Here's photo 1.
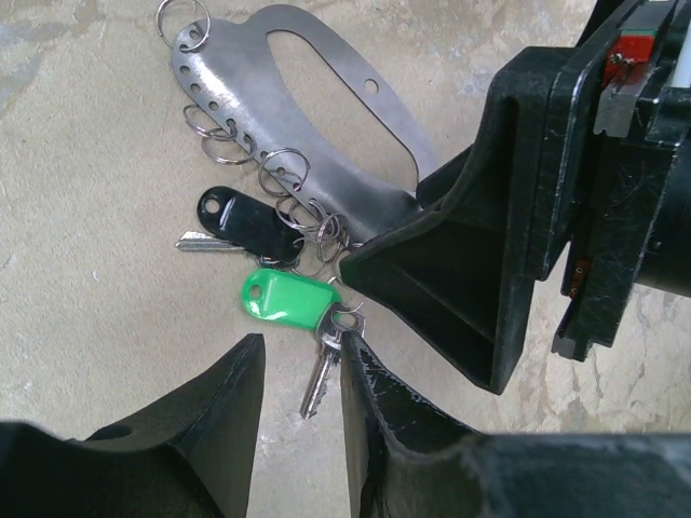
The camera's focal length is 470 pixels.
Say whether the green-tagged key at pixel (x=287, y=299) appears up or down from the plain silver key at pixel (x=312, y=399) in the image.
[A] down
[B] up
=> [B] up
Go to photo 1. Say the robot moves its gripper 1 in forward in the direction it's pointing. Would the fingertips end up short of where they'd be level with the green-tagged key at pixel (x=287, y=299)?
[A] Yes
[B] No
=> [A] Yes
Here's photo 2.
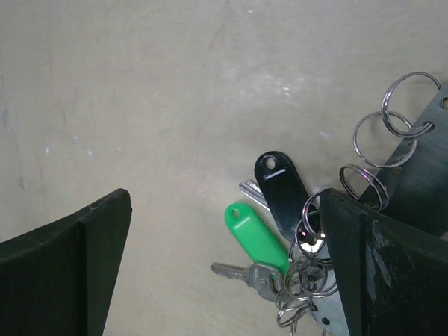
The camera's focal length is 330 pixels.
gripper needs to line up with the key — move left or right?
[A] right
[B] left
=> [A] right
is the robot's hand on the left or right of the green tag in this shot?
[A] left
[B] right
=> [A] left
